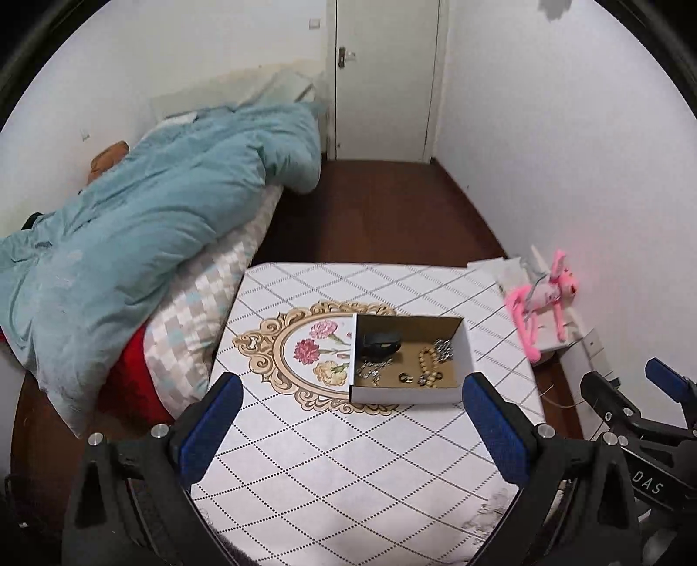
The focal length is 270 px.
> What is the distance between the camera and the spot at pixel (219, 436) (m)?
Approx. 0.082 metres
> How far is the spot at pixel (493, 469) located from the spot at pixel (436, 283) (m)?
Approx. 0.388 metres
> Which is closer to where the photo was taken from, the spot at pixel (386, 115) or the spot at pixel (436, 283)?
The spot at pixel (436, 283)
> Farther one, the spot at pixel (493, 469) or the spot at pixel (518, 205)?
The spot at pixel (518, 205)
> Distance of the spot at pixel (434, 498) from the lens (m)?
Approx. 0.280 metres
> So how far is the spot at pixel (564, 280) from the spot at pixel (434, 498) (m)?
Approx. 0.837 metres
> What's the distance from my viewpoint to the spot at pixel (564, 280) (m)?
Approx. 0.714 metres
